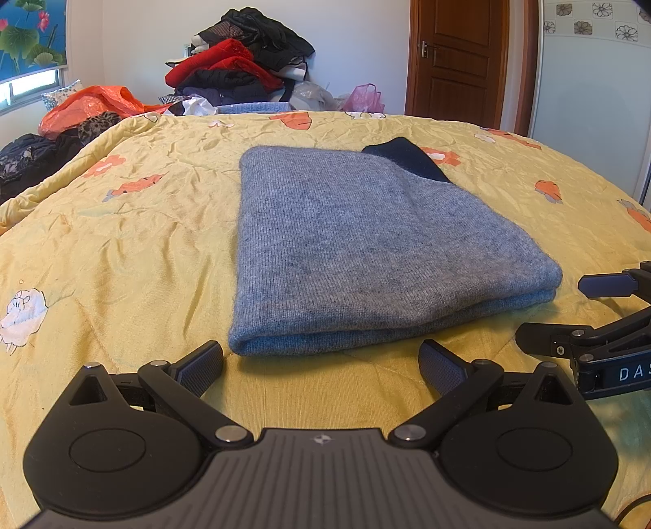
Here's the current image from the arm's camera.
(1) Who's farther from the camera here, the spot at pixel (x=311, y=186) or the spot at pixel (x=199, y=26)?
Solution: The spot at pixel (x=199, y=26)
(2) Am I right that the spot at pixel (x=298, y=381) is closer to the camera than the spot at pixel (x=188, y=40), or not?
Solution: Yes
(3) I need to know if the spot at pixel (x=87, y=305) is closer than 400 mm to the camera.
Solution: Yes
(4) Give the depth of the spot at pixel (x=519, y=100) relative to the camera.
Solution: Around 1104 mm
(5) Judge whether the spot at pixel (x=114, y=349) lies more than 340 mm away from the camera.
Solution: No
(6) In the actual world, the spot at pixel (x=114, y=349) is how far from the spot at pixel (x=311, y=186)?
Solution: Around 166 mm
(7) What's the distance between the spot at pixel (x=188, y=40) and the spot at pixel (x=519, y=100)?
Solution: Around 2396 mm
